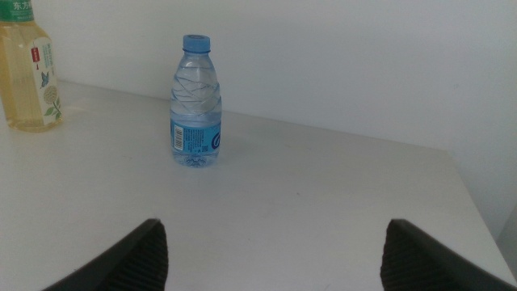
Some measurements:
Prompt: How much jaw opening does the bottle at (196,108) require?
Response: 6.0 centimeters, roughly.

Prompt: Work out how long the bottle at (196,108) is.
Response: Best guess, 16.5 centimeters.

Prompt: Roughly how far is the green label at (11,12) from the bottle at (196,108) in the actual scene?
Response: 25.3 centimeters

